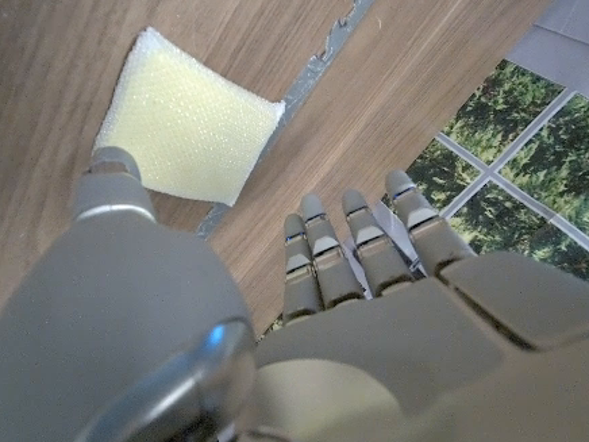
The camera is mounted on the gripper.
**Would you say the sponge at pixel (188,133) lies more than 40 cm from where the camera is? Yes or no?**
no

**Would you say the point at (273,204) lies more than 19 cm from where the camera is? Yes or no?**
yes

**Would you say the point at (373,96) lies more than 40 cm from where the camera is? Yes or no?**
no

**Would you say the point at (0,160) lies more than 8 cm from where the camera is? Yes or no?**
yes

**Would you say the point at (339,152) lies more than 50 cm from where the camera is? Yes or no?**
no

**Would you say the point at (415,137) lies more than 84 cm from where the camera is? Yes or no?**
no

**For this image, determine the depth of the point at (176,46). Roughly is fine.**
16 cm

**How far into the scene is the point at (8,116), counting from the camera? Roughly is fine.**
13 cm

